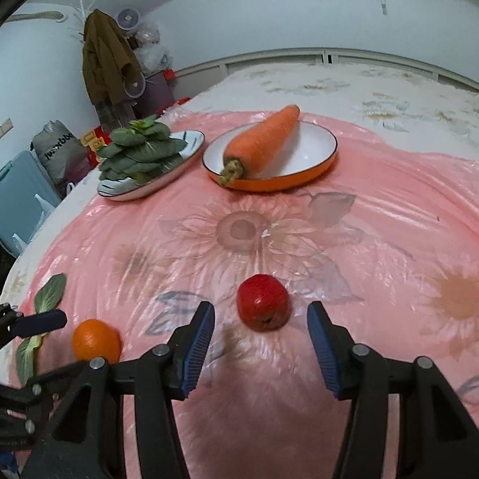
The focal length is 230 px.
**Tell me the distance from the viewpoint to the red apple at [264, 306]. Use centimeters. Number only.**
12.9

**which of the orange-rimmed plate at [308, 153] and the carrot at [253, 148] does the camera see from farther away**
orange-rimmed plate

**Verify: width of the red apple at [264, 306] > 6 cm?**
no

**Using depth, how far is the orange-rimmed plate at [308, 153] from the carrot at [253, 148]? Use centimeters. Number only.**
7.5

